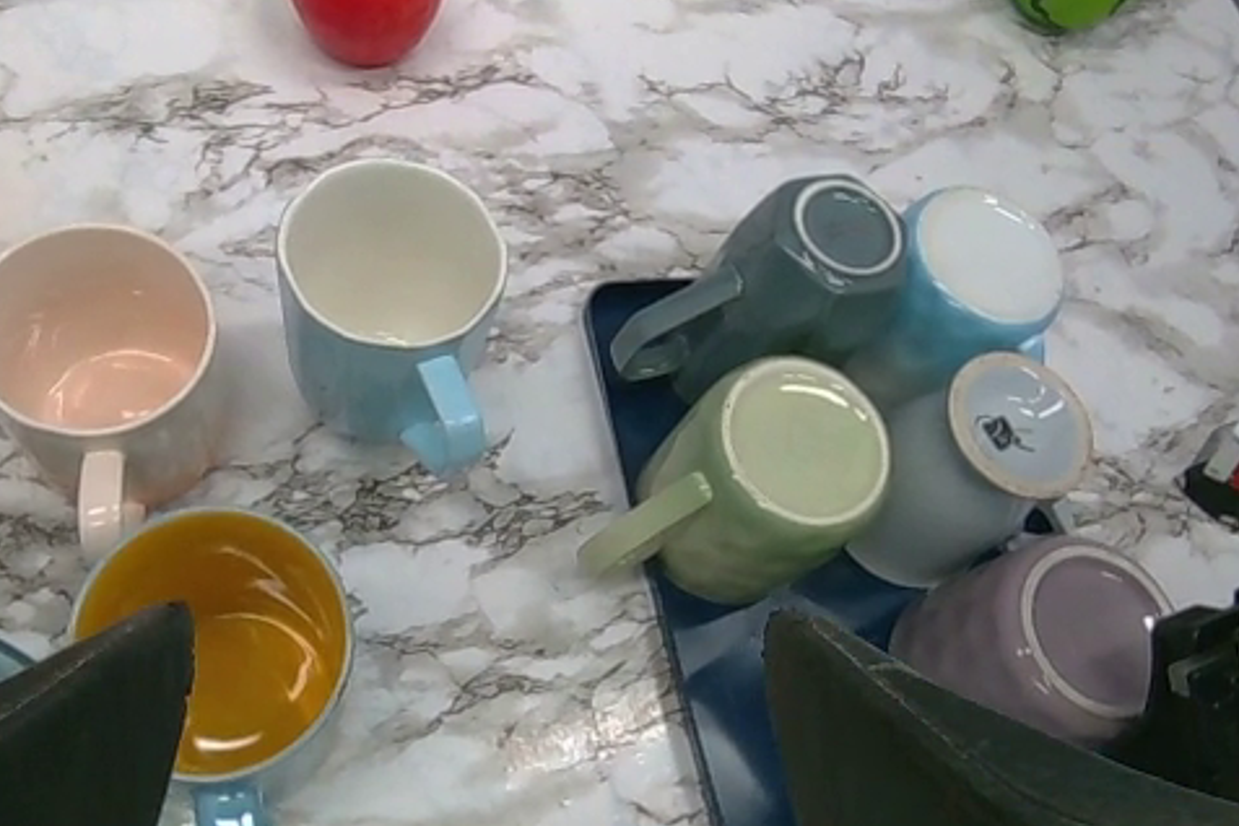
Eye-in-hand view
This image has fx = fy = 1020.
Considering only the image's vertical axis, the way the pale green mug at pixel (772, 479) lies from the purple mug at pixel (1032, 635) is up.
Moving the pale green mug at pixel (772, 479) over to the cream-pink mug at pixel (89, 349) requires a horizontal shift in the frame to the left.
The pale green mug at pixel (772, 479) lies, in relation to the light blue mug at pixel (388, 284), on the right side of it in the image.
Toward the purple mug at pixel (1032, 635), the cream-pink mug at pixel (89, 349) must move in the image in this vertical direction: down.
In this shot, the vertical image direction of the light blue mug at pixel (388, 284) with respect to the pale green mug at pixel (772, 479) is up.
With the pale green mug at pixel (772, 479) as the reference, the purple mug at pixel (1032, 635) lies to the right in the picture.
